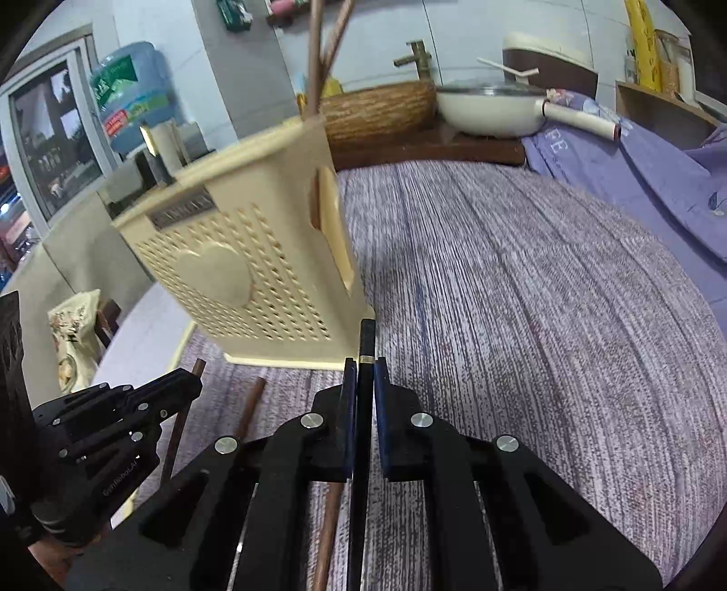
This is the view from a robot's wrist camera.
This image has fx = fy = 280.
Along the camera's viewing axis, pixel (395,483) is 0.13 m out.
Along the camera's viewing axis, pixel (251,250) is 0.13 m out.
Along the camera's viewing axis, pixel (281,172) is 0.10 m out.
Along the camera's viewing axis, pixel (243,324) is 0.18 m out.
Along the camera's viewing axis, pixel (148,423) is 0.10 m out.
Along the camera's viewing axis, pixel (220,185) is 0.10 m out.
